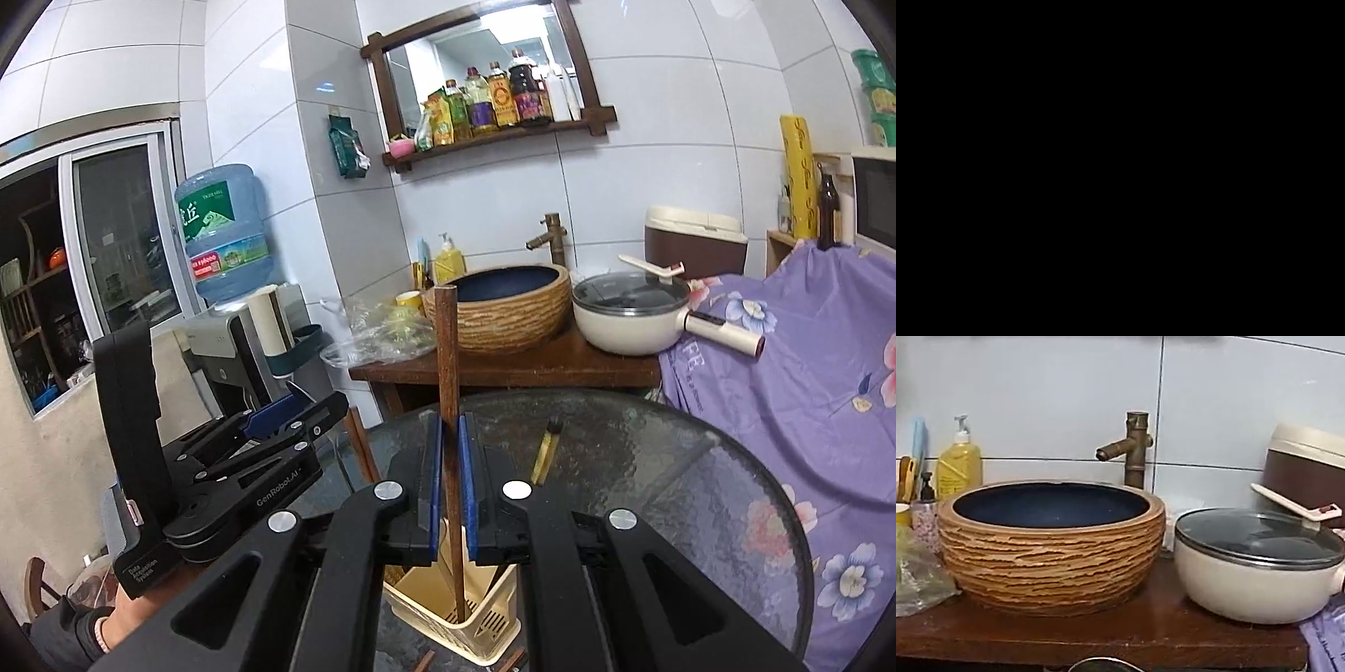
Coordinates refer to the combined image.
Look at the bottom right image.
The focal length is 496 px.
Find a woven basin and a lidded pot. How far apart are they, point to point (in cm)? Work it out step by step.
Woven basin: at (1051, 546), depth ≈ 66.4 cm
Lidded pot: at (1261, 571), depth ≈ 68.1 cm
Offset in the image plane ≈ 29.2 cm
Depth offset = 68.1 - 66.4 = 1.7 cm
Straight-line distance = sqrt(offset in the image plane^2 + depth offset^2) = sqrt(29.2^2 + 1.7^2) = 29.2 cm
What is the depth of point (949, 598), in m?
0.77
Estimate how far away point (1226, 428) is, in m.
1.06
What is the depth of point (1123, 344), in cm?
98.3
